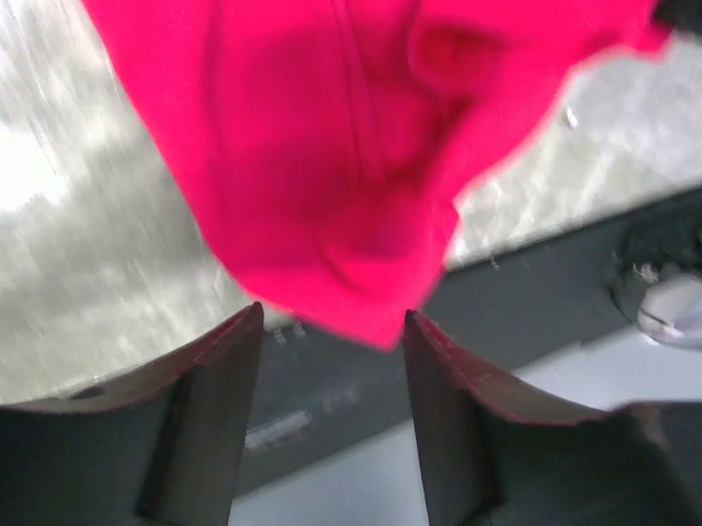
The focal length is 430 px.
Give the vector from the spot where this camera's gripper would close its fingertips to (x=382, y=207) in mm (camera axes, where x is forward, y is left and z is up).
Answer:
(49, -21, 45)

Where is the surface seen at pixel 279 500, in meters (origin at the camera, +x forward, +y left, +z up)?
(0.292, 0.048, -0.161)

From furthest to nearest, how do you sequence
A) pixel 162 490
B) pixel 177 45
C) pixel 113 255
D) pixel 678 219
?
pixel 678 219 → pixel 113 255 → pixel 177 45 → pixel 162 490

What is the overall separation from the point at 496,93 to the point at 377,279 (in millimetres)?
95

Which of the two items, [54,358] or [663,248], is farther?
[663,248]

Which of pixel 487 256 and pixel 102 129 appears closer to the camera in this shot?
pixel 102 129

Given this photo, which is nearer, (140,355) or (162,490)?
(162,490)

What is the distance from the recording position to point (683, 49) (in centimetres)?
25.2

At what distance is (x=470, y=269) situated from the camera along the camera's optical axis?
0.873ft

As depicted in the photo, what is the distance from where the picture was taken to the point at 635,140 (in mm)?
273

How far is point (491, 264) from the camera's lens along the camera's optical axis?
272mm

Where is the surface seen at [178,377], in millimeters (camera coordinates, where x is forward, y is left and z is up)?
(84, 34, -22)

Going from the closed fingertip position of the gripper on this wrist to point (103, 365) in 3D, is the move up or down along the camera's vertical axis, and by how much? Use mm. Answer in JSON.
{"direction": "down", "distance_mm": 30}

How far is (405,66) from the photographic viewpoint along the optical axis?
17.9cm

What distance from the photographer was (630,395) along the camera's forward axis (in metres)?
0.44

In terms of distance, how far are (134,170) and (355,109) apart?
0.09 m

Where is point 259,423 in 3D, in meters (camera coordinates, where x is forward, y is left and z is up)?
(0.253, 0.053, -0.093)

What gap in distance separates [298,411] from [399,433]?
9.1 cm

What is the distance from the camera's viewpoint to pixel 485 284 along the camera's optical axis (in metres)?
0.28

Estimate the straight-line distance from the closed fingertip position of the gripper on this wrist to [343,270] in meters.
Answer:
0.06

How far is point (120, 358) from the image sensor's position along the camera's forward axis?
204 mm

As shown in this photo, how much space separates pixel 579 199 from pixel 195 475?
0.908 ft

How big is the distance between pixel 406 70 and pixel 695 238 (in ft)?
0.99

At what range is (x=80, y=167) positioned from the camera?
161 mm

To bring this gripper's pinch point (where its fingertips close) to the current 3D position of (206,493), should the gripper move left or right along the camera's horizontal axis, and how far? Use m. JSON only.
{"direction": "left", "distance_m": 0.026}

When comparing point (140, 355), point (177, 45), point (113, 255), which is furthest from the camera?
point (140, 355)
